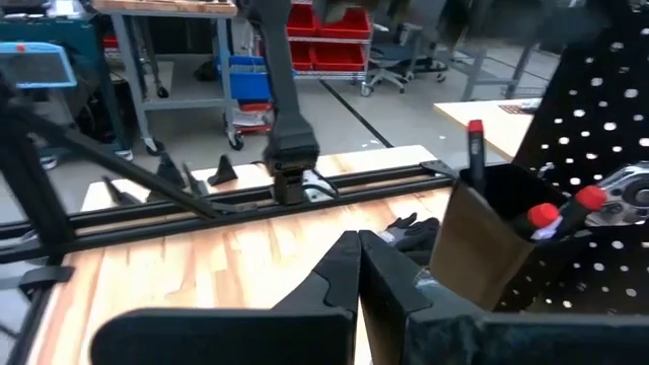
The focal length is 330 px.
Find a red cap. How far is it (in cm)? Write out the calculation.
Position in the image: (544, 212)
Edge pixels: (529, 221), (555, 208)
Apparent size = √((555 − 529)² + (221 − 208)²) = 29 px
Real size ≈ 1.9 cm
Depth = focal length × real size ÷ apparent size = 330 × 1.9 ÷ 29 = 21.6 cm
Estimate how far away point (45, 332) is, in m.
0.395
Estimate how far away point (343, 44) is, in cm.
340.9
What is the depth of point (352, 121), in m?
3.081
